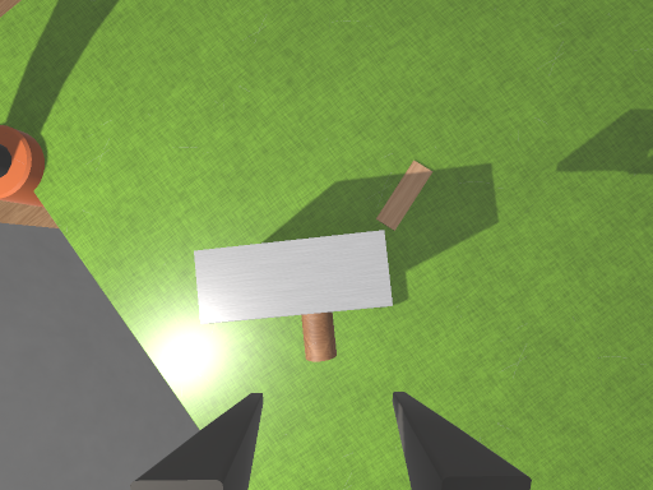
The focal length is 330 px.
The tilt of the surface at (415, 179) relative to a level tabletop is 0 deg.
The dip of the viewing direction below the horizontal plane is 86 deg.
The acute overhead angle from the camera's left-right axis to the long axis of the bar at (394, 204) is 57 deg.
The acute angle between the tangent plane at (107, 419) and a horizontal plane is 90 deg.
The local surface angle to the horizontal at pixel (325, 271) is 0 deg.
